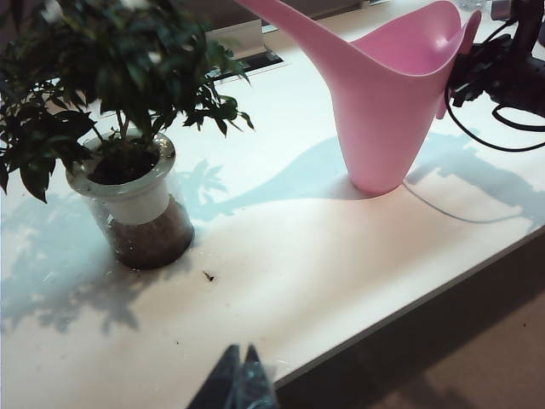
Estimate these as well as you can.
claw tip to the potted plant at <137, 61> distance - 0.301 metres
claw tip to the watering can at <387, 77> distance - 0.367 metres
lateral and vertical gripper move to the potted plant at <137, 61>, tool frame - left: 0.113 metres / up: 0.027 metres
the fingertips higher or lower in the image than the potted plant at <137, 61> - lower
